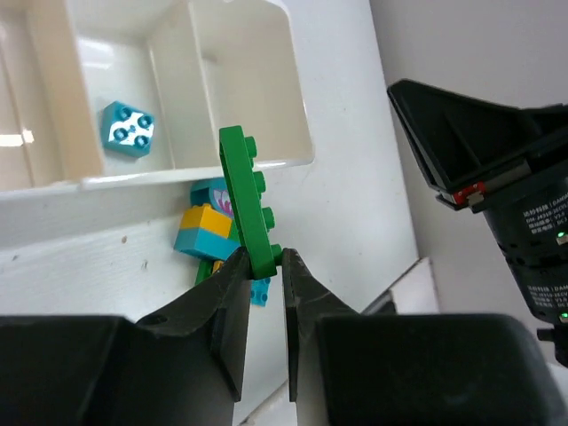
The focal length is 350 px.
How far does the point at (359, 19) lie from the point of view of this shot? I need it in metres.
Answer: About 0.614 metres.
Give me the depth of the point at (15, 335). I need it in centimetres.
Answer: About 3.3 centimetres from the camera.
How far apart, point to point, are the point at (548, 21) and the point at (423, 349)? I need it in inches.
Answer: roughly 27.7 inches
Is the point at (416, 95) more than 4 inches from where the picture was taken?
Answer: yes
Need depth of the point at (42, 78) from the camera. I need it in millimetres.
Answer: About 235 millimetres.
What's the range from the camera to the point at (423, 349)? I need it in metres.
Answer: It's about 0.032 metres away.
